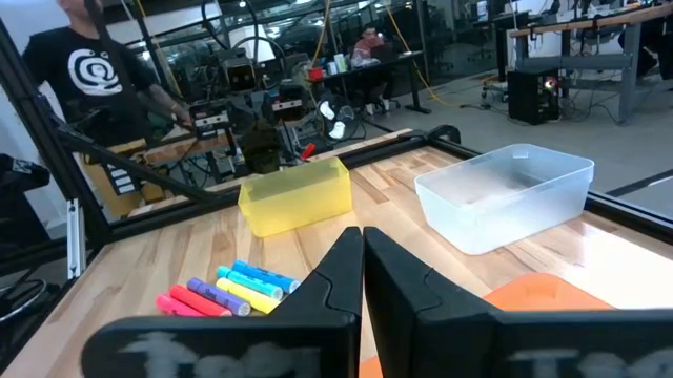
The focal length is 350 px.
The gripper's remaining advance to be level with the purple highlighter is 25.6 cm.
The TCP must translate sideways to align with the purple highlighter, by 17.1 cm left.
